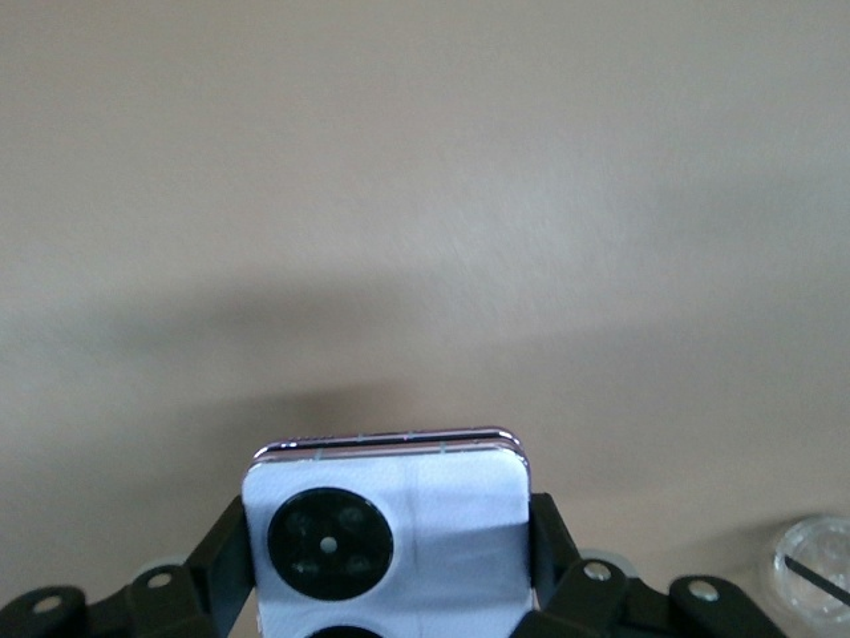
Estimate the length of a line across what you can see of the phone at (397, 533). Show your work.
Actual span ~ 7.5 cm
Endpoints: (250, 535), (529, 532)
Span in pixels = sqrt((529 - 250)**2 + (535 - 532)**2) = 279 px
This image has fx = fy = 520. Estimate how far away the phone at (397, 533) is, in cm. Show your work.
Distance from the camera = focal length * actual span / span in pixels = 520 * 7.5 / 279 = 14.0 cm
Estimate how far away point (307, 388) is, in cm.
26.3
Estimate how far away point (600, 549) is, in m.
0.283
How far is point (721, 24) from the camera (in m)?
0.266
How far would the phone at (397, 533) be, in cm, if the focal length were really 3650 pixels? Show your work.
Distance from the camera = focal length * actual span / span in pixels = 3650 * 7.5 / 279 = 98.1 cm
